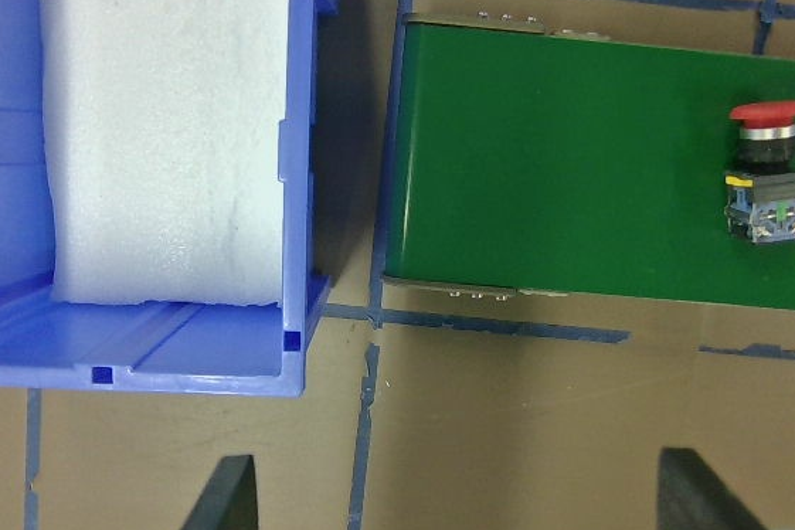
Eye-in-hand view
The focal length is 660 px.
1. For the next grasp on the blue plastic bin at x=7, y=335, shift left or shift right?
left
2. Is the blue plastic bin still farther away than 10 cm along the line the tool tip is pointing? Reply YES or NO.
YES
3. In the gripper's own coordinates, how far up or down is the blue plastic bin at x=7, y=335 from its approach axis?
down: 2.5 cm
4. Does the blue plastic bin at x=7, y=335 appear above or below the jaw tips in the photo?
above
